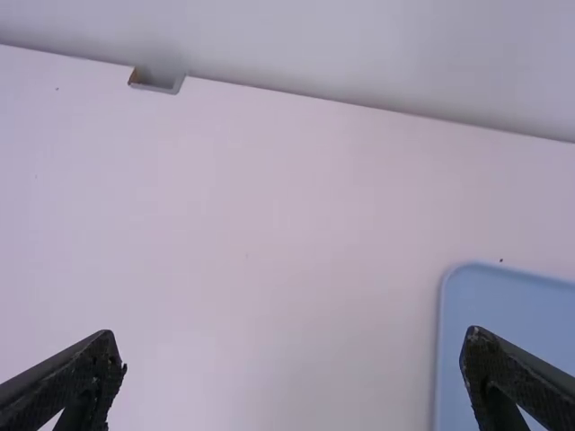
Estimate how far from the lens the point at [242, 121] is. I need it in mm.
Roughly 405 millimetres from the viewpoint.
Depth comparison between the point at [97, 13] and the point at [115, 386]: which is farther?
The farther one is the point at [97, 13].
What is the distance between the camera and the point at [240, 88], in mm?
425 millimetres or so.
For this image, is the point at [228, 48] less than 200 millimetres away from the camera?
No
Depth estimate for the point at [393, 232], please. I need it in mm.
The depth is 356 millimetres.
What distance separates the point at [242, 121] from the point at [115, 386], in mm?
Roughly 349 millimetres.
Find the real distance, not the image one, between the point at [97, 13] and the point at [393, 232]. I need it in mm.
The distance is about 411 millimetres.
